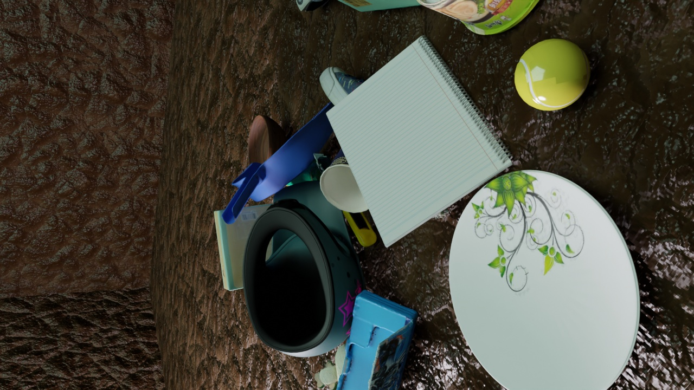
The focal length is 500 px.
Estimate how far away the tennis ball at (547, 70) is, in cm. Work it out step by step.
Opposite edges: (514, 74), (590, 74)
True span parallel to the image plane ≈ 7.1 cm
Span in the image = 590 - 514 = 76 px
Depth = focal length * true span / span in the image = 500 * 7.1 / 76 = 46.7 cm
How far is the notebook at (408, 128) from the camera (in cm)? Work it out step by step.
Opposite edges: (365, 80), (450, 206)
True span parallel to the image plane ≈ 19.4 cm
Span in the image = sqrt((450 - 365)^2 + (206 - 80)^2) = 152 px
Depth = focal length * true span / span in the image = 500 * 19.4 / 152 = 63.8 cm
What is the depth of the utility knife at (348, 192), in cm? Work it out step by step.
Opposite edges: (331, 162), (368, 246)
True span parallel to the image plane ≈ 14.6 cm
Span in the image = sqrt((368 - 331)^2 + (246 - 162)^2) = 92 px
Depth = focal length * true span / span in the image = 500 * 14.6 / 92 = 79.3 cm
